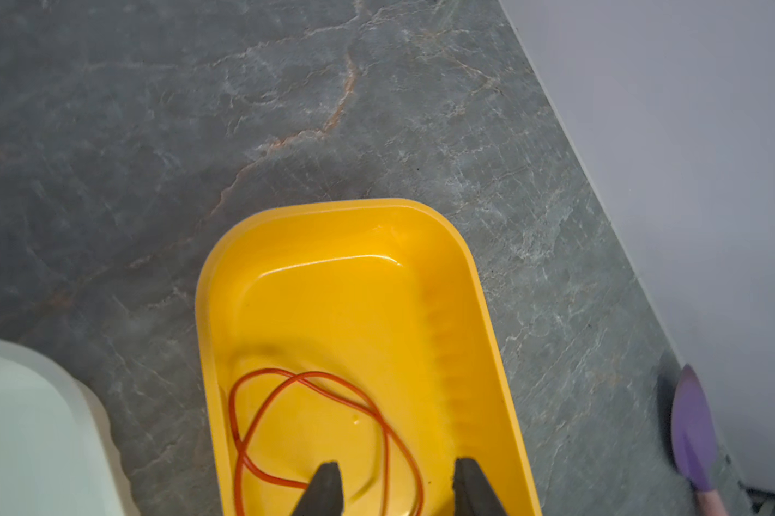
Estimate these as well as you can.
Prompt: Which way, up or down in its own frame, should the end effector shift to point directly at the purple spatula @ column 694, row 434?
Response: down

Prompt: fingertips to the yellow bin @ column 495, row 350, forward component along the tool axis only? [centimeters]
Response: 12.5

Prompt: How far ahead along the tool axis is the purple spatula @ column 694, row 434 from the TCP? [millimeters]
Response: 197

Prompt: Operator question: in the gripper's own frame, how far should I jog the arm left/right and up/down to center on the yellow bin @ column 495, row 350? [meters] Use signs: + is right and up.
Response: [0.068, -0.055]

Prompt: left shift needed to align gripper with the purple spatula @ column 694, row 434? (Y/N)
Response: N.

